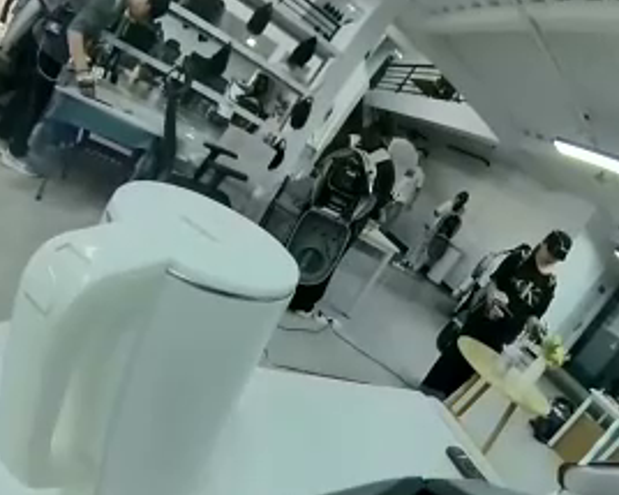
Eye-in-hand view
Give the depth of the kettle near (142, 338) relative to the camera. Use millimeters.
182
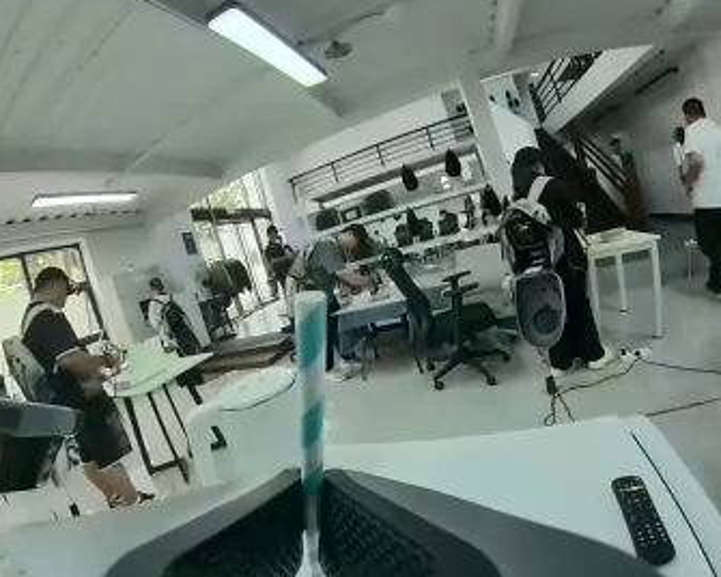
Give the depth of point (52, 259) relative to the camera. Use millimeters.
3706
